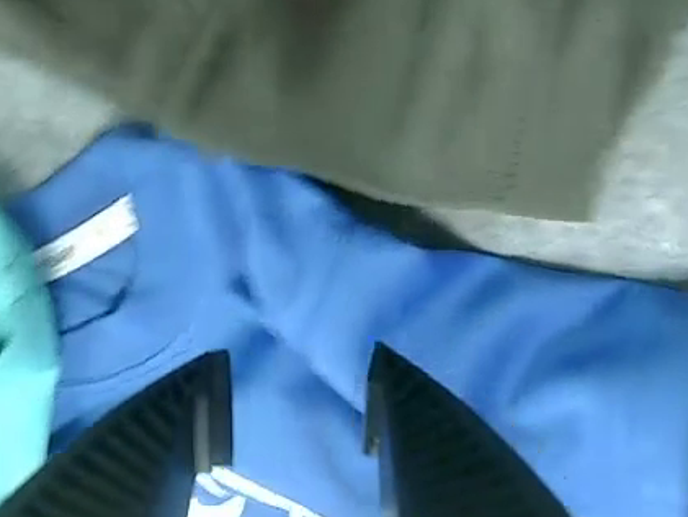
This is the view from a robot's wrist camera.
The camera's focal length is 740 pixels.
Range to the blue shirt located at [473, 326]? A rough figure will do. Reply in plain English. The camera is separated from the blue shirt located at [473, 326] by 19 cm.
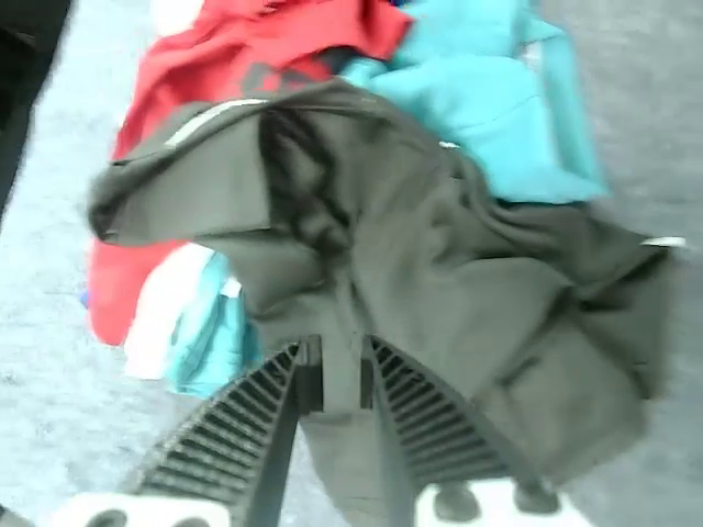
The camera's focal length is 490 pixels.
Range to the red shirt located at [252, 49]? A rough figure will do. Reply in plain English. The camera is separated from the red shirt located at [252, 49] by 27 cm.
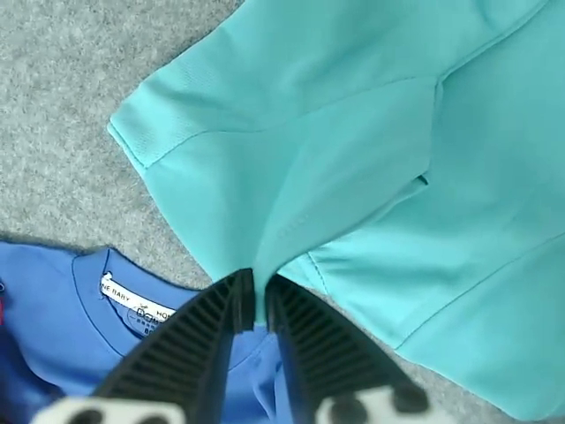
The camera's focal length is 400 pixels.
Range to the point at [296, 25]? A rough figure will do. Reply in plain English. The camera is separated from the point at [296, 25] by 19 cm.
